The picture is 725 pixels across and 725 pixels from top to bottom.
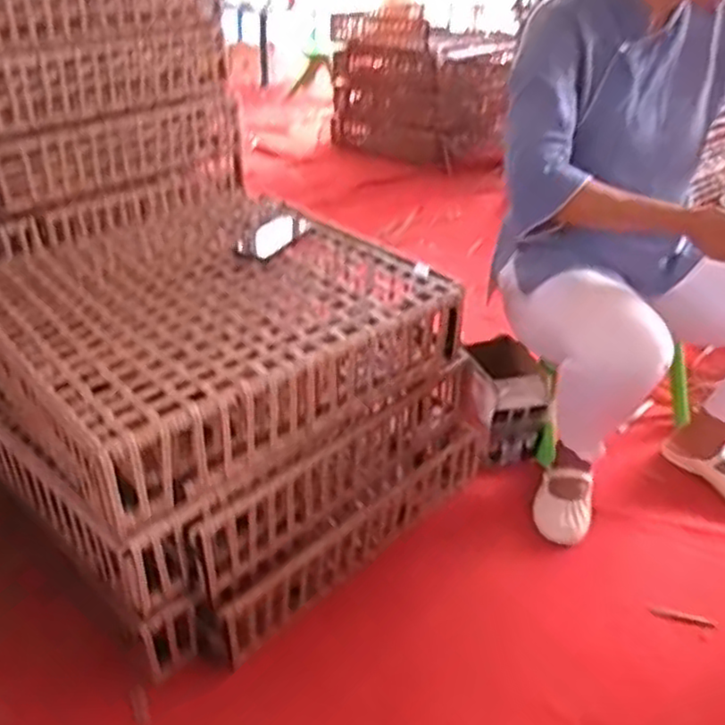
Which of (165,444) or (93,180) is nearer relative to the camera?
(165,444)

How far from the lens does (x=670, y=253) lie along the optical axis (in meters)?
1.347

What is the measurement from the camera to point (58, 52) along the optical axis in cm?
135.9

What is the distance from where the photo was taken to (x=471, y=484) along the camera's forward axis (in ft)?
4.765

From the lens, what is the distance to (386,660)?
105.1cm

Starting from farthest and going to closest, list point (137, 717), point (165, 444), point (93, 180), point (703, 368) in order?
point (703, 368)
point (93, 180)
point (137, 717)
point (165, 444)

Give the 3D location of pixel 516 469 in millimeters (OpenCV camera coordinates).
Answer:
(325, 228, 1521)

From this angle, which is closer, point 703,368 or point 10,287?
point 10,287

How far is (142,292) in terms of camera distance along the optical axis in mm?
1119

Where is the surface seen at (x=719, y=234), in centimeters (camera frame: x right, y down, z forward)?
(53.9, -19.3, 112.9)

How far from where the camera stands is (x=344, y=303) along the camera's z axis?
42.25 inches

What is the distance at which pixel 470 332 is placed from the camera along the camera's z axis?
209.1cm

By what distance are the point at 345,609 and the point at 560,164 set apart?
0.773m

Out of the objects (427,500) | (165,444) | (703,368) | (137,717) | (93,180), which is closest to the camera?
(165,444)

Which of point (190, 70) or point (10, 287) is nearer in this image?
point (10, 287)

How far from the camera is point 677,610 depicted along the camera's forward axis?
3.810ft

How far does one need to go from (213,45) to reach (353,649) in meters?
1.305

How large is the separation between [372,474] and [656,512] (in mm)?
572

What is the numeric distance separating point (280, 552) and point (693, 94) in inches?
40.78

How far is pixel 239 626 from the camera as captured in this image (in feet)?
3.507

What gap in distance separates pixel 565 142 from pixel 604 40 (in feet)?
0.584

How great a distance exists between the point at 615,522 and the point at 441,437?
1.196 ft

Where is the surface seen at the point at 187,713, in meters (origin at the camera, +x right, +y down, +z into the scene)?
(-0.251, 0.506, 0.980)
